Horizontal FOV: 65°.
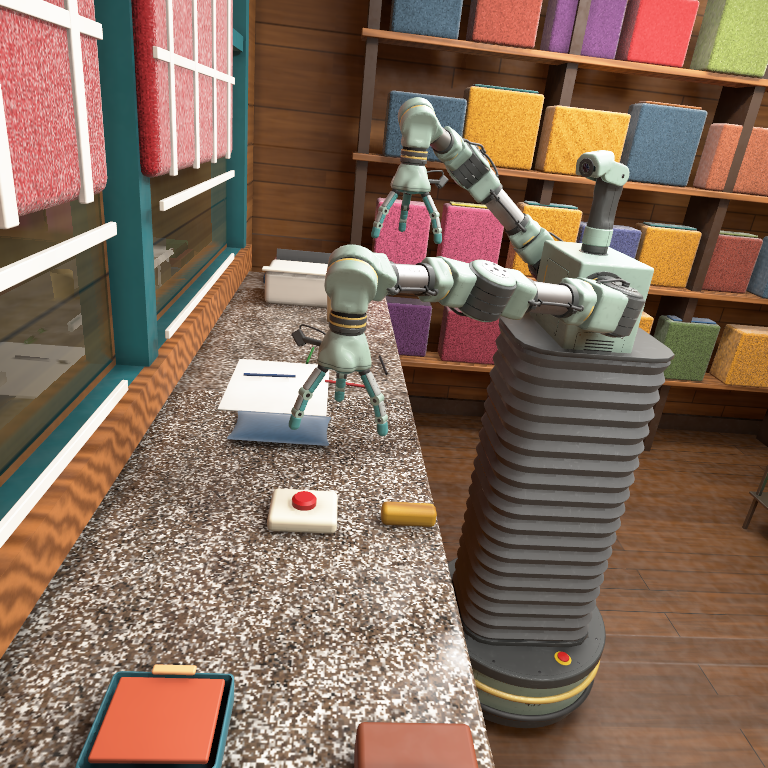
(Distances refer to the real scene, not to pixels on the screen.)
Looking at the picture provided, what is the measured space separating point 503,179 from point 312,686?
2.939 meters

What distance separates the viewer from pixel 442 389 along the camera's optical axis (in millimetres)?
3669

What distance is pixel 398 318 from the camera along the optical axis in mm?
3146

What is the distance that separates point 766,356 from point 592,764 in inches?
98.44

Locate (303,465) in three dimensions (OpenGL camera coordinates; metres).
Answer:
(-0.167, -0.169, -1.242)

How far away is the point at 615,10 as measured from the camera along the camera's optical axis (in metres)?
2.624

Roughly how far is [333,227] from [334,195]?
0.167 meters

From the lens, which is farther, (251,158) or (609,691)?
(251,158)

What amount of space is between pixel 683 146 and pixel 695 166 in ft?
1.366

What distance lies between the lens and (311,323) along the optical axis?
2.107 metres

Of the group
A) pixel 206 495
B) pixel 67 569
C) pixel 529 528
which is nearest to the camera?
pixel 67 569

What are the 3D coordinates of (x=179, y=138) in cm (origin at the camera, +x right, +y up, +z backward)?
(-43.9, 52.7, -128.4)

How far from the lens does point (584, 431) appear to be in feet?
4.816

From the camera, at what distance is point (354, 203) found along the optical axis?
9.387 ft

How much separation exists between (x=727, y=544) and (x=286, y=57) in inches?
122.03

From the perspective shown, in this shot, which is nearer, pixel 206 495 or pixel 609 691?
pixel 206 495

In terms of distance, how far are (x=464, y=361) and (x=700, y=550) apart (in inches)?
55.89

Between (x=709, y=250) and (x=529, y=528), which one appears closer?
(x=529, y=528)

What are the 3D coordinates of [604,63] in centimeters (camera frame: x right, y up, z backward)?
(97.9, 142.3, -265.7)

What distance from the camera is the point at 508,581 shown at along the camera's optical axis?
164.6 centimetres

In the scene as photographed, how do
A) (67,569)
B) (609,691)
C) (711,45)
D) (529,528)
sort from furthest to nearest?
(711,45), (609,691), (529,528), (67,569)

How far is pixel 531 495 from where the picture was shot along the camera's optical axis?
60.40 inches

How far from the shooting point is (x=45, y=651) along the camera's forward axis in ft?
2.519
